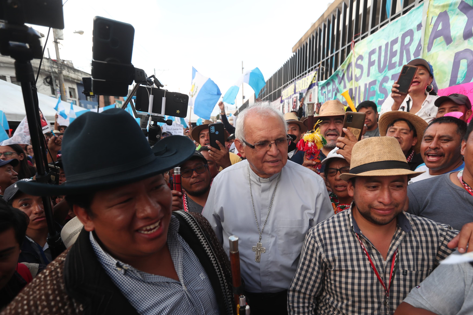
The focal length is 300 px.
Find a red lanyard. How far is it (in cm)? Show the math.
Position in the image: (378, 274)
Edges: (355, 232), (388, 313)
Size in the image = sqrt((388 - 355)^2 + (313 - 232)^2) = 87 px
Real size: about 28.5 cm
Distance = focal length * real size / size in the image = 300 * 28.5 / 87 = 98.3 cm
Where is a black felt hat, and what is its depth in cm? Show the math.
Position in the image: (108, 154)
Edges: (17, 182), (189, 139)
Size in the image = sqrt((189 - 17)^2 + (182 - 139)^2) = 177 px
Real size: about 42.4 cm
Distance = focal length * real size / size in the image = 300 * 42.4 / 177 = 71.9 cm
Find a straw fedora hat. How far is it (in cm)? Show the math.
Position in the image: (378, 159)
Edges: (350, 159), (423, 171)
Size in the image = sqrt((423 - 350)^2 + (171 - 159)^2) = 74 px
Real size: about 24.8 cm
Distance = focal length * real size / size in the image = 300 * 24.8 / 74 = 100.5 cm
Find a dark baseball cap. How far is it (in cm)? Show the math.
Position in the image: (454, 99)
Edges: (435, 100), (471, 101)
Size in the image = sqrt((471 - 435)^2 + (101 - 100)^2) = 36 px
Real size: about 19.8 cm
Distance = focal length * real size / size in the image = 300 * 19.8 / 36 = 165.0 cm
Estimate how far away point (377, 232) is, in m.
1.01
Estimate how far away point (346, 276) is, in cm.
98.8
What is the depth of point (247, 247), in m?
1.26
